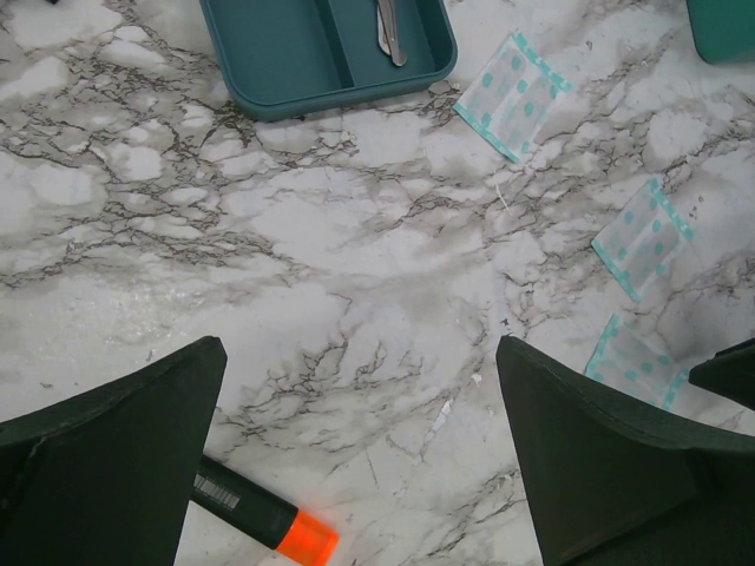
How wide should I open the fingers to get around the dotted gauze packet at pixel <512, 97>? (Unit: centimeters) around 6.2 cm
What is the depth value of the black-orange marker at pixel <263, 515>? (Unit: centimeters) around 27.4 cm
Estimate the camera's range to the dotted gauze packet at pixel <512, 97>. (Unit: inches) around 14.0 in
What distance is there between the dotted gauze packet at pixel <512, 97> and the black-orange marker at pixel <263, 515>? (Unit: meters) around 0.342 m
